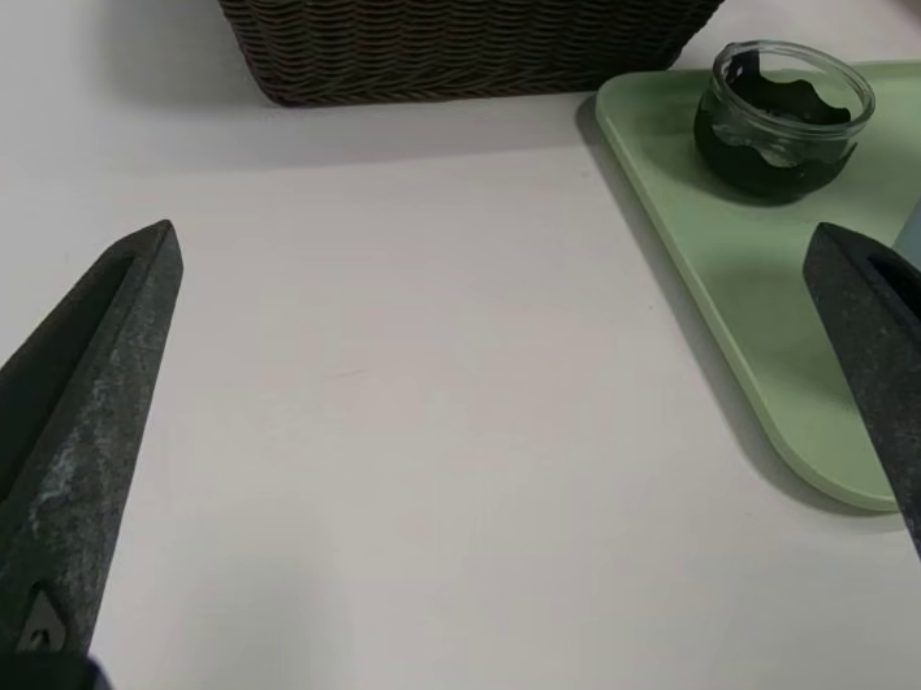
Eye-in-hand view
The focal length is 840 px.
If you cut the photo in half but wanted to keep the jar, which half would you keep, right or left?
right

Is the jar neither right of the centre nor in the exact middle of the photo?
no

